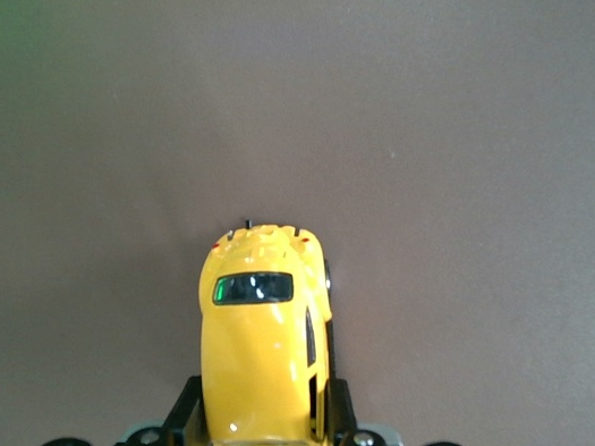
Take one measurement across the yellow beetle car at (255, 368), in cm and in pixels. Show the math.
Physical span ≈ 4.3 cm
Opposite edges: (202, 368), (330, 368)
Span in the image = 330 − 202 = 128 px
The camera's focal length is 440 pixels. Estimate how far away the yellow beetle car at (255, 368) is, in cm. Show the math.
Depth = focal length × physical span / span in the image = 440 × 4.3 / 128 = 14.8 cm
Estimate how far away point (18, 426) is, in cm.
18.6
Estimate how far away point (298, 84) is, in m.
0.168
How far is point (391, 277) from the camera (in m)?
0.165
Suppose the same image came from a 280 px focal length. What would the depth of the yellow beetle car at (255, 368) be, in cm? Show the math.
Depth = focal length × physical span / span in the image = 280 × 4.3 / 128 = 9.4 cm
